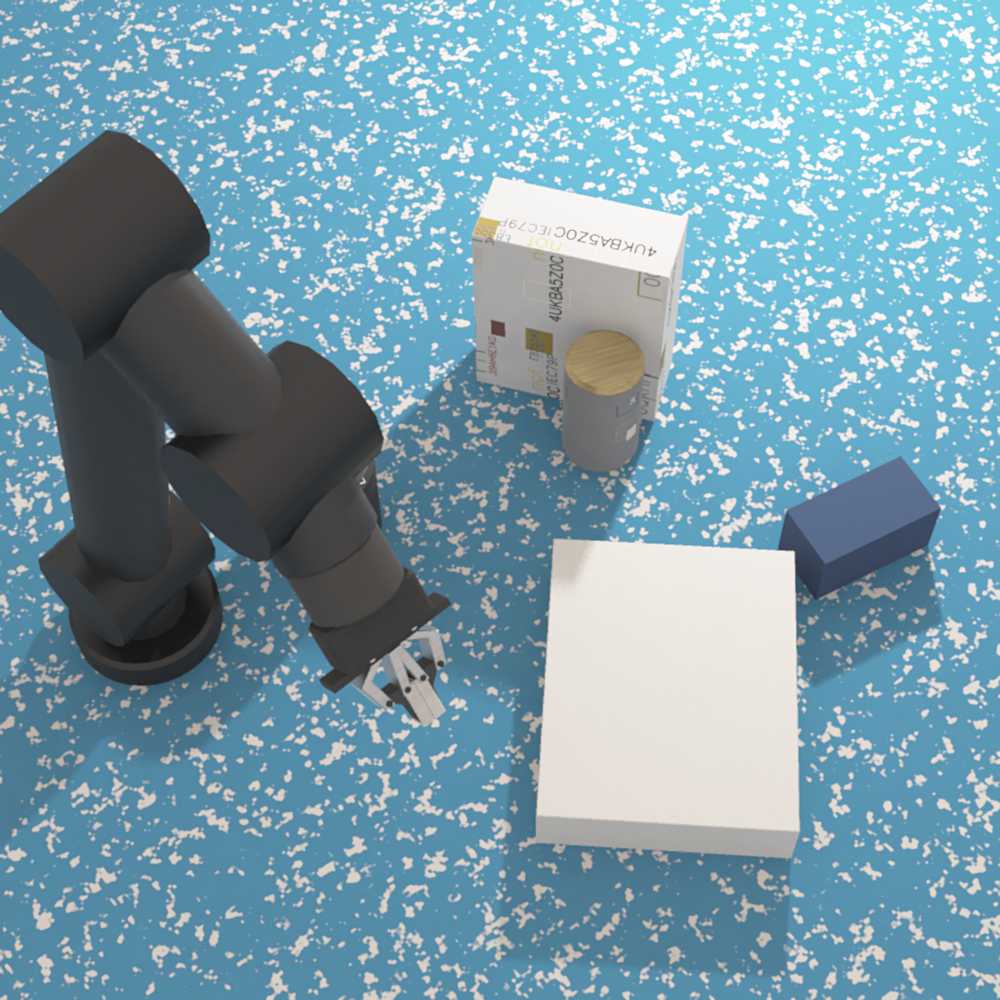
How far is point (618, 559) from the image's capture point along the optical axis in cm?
150.2

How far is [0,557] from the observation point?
1.571m

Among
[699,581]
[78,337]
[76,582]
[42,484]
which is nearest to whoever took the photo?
[78,337]

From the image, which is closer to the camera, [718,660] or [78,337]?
[78,337]

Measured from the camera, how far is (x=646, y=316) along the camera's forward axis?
1.519m

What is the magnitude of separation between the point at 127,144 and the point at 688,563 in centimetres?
63.5

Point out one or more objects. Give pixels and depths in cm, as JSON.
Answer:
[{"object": "box", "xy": [670, 700], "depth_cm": 143.4}]

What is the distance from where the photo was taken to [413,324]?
66.89 inches

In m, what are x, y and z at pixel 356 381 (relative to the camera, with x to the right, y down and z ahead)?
(-0.128, -0.106, 1.665)

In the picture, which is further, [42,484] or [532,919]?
[42,484]

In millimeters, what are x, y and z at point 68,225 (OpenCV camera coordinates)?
(-234, -149, 1009)

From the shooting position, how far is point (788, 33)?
1894mm

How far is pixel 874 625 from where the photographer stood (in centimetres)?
152.7

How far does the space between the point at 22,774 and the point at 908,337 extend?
857 millimetres

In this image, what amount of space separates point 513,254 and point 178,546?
35.5cm

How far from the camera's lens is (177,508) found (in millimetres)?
1426

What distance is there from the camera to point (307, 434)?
1094 millimetres

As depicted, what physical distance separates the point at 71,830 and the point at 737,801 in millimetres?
511
